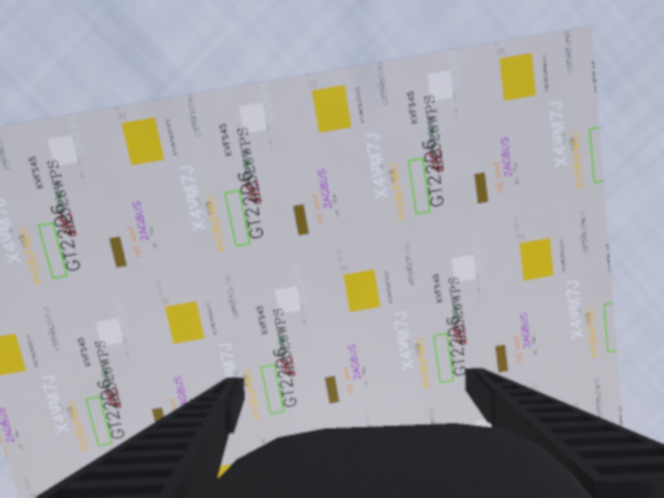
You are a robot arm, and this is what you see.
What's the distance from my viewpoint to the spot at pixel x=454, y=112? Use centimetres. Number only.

23.5

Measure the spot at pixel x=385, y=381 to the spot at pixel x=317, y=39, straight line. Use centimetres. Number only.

15.9

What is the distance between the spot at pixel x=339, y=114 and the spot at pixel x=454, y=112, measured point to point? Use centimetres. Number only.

5.1

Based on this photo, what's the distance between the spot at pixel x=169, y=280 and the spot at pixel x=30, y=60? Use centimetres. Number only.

10.9

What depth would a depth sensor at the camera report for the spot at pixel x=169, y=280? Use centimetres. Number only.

24.2

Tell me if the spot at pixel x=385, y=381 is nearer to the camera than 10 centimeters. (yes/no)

No.

